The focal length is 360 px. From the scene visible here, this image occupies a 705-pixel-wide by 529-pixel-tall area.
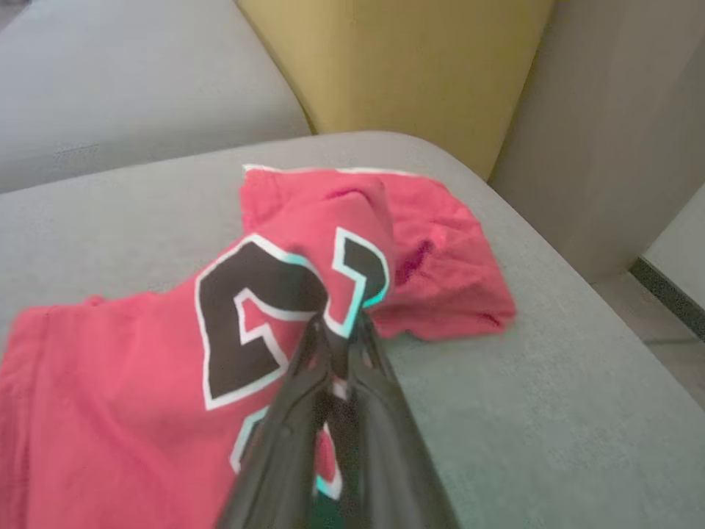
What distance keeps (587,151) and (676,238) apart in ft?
0.78

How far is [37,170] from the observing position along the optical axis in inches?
17.00

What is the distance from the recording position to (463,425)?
0.19m

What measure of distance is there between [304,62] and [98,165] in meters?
0.35

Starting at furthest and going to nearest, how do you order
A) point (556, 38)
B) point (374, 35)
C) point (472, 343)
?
1. point (556, 38)
2. point (374, 35)
3. point (472, 343)

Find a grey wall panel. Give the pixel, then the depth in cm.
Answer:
[606,111], 49.2 cm

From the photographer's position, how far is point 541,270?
27.9 cm

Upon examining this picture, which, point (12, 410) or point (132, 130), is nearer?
point (12, 410)

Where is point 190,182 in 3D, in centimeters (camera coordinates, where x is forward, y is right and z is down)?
(33.5, -15.1, -7.6)

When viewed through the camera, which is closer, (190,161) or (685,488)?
(685,488)

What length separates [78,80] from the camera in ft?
1.70

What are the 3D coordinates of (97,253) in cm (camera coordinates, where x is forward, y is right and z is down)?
(25.6, -18.8, -0.9)

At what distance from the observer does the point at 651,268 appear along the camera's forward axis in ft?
2.10

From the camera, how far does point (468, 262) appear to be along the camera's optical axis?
0.746ft

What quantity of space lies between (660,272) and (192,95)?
804mm

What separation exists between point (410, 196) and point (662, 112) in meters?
0.38

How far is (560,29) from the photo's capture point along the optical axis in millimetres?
522

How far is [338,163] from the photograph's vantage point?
383mm
